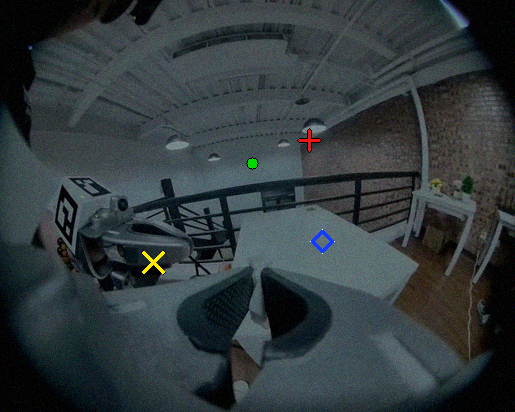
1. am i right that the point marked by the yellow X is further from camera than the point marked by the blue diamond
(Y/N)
N.
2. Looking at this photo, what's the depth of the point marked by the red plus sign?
Roughly 4.71 m.
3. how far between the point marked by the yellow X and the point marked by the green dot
Roughly 5.87 m.
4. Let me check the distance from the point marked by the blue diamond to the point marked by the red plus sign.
Roughly 5.57 m.
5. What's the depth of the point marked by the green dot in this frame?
Roughly 5.60 m.
